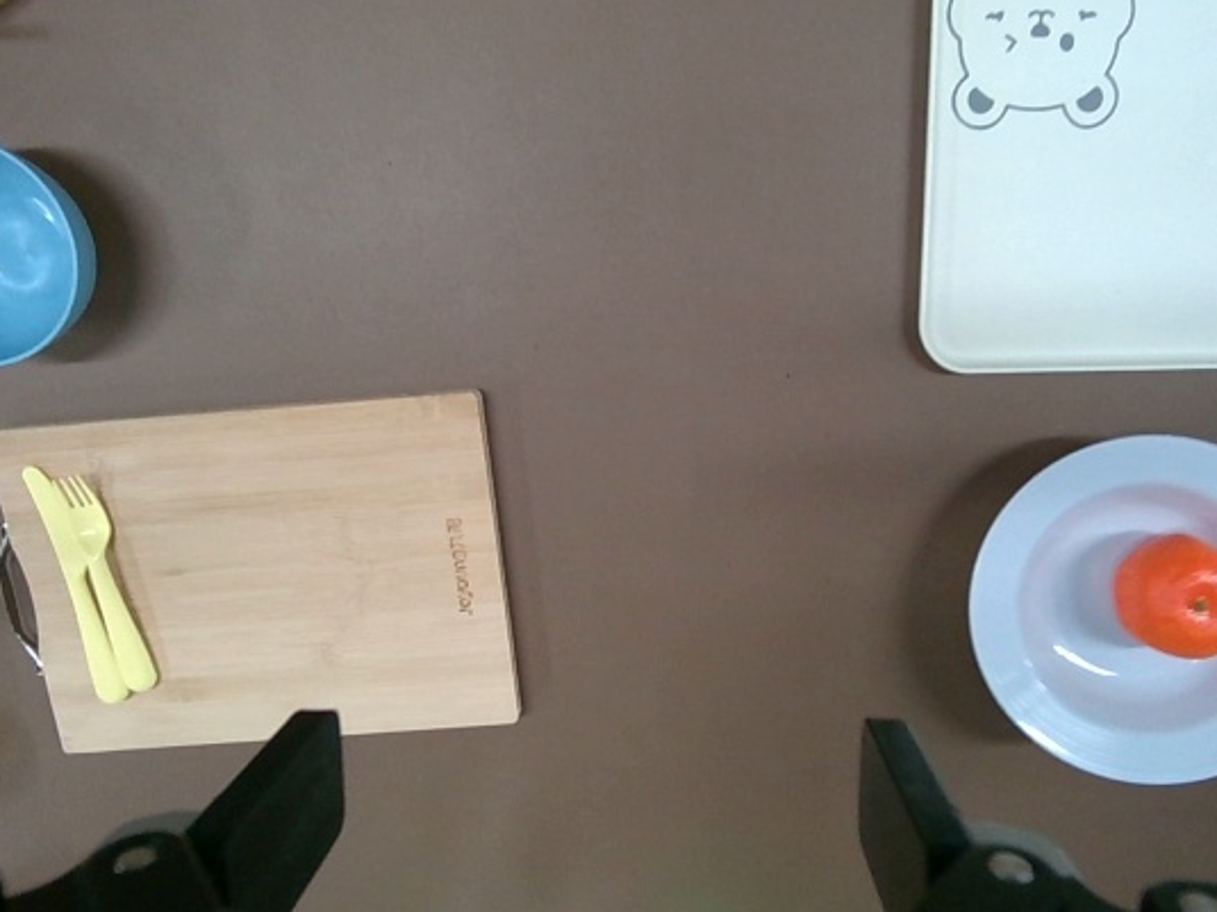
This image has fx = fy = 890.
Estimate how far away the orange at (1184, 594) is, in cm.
58.3
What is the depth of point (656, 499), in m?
0.603
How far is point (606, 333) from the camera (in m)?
0.579
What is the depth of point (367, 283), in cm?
57.1
